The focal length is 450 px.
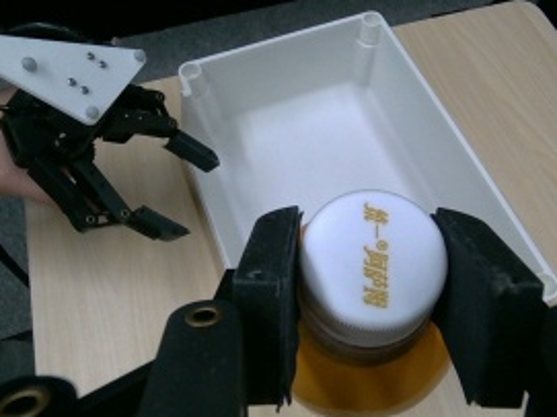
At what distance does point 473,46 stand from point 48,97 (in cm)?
44.2

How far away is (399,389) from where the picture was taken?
9.0 centimetres

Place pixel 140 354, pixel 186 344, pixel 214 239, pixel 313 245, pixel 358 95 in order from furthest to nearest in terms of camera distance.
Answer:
pixel 358 95, pixel 214 239, pixel 140 354, pixel 313 245, pixel 186 344

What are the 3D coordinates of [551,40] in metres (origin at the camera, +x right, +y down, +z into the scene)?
(0.320, -0.198, 0.493)

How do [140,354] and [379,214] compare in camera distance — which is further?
[140,354]

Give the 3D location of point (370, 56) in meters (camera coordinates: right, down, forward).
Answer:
(0.092, -0.151, 0.436)

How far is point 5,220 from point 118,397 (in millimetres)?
1256

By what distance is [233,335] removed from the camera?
0.06 m

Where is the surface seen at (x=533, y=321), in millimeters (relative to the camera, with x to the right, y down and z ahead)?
(40, 18, 66)

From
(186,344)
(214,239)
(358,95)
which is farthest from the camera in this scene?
(358,95)

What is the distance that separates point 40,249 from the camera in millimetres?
413

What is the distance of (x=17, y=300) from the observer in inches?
42.27

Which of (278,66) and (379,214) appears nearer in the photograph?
(379,214)

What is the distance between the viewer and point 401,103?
41.6 centimetres

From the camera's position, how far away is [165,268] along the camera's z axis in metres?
0.40

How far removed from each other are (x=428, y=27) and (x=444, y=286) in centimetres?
50.1

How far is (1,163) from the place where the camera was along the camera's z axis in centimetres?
30.7

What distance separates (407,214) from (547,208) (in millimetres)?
389

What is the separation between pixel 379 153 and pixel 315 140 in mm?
65

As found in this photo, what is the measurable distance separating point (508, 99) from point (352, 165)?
19.3 centimetres

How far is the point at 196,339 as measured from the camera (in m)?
0.06

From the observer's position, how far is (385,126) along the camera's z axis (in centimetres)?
44.9

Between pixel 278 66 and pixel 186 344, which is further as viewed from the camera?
pixel 278 66
